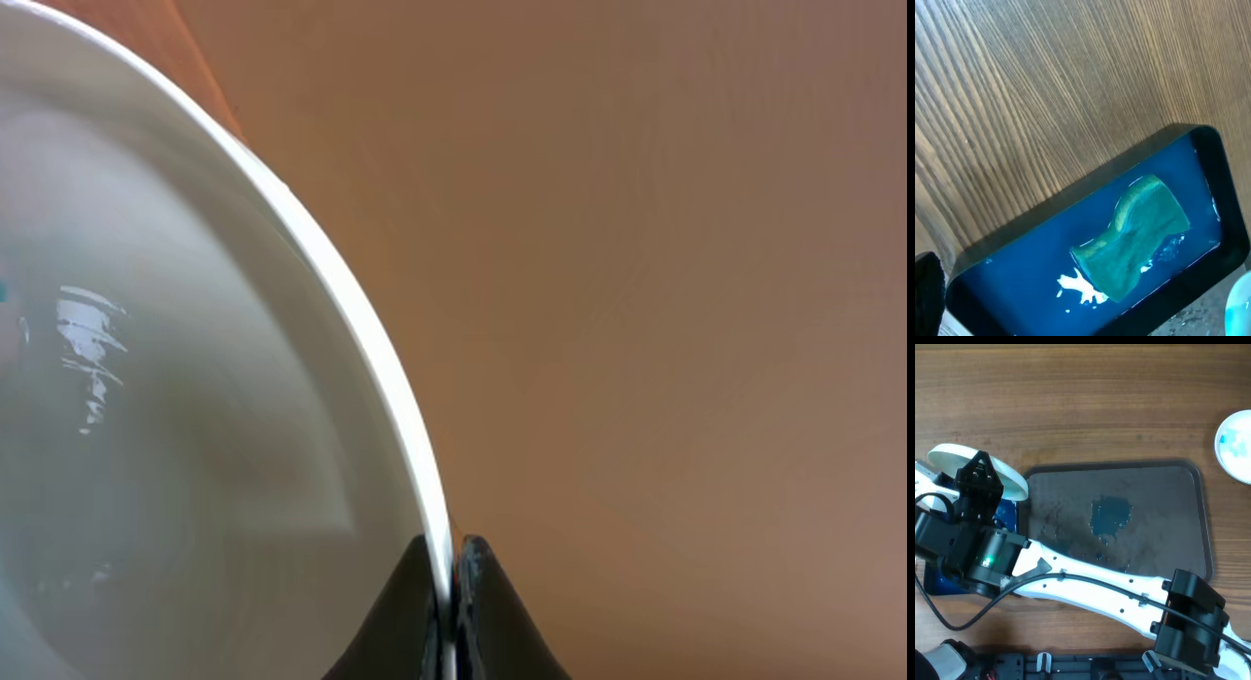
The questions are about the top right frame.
- the green sponge located at (1135,230) left-right relation to gripper: Right
- end effector approach distance the green sponge located at (1135,230): 0.180m
